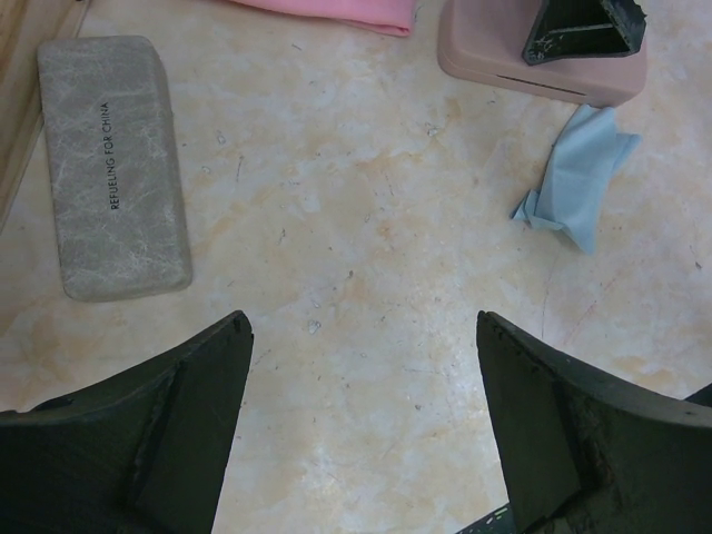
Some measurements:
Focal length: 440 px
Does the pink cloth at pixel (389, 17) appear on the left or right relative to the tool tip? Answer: right
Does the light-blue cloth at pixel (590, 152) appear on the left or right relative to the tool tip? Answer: right
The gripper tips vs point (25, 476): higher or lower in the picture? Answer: higher
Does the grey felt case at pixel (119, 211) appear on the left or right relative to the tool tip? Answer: left
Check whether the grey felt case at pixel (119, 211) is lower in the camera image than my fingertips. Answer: no
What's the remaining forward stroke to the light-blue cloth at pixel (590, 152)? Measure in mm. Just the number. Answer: 211
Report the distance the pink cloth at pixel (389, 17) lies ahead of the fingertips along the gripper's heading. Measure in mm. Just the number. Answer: 267
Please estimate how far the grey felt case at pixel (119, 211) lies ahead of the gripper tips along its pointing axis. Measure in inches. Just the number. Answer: 4.0
